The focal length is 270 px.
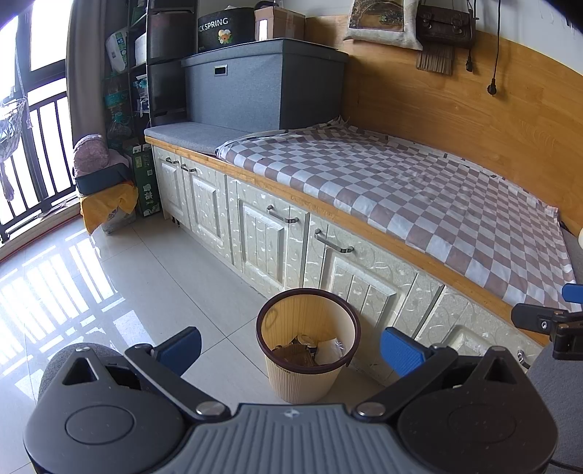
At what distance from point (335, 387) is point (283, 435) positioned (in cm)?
79.2

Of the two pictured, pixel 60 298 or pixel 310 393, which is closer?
pixel 310 393

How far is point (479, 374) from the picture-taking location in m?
0.065

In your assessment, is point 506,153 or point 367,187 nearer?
point 367,187

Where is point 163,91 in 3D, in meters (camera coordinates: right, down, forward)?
(-0.656, -0.901, 1.075)

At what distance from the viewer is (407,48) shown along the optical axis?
680mm

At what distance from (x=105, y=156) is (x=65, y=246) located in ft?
2.057

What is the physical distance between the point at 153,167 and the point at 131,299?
790mm

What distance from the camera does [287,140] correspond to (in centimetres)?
79.6

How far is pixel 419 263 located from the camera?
453 mm

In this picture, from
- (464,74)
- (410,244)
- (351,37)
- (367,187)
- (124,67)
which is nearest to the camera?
(410,244)

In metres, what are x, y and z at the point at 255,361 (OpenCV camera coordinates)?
(-0.114, 0.302, 0.827)

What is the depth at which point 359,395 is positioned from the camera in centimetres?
73.5

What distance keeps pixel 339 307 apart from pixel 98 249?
4.326ft

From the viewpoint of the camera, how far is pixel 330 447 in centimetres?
4.8

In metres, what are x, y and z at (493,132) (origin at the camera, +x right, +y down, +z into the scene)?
(0.678, -0.449, 0.642)

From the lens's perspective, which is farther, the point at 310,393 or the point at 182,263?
the point at 182,263

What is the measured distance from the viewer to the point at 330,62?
2.642 feet

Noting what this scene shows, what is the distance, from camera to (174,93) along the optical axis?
1119 millimetres

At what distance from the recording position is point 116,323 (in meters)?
0.889

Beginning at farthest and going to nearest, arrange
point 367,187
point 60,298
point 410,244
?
point 60,298, point 367,187, point 410,244

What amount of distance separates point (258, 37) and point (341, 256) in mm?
1007

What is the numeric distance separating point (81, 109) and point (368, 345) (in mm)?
2010
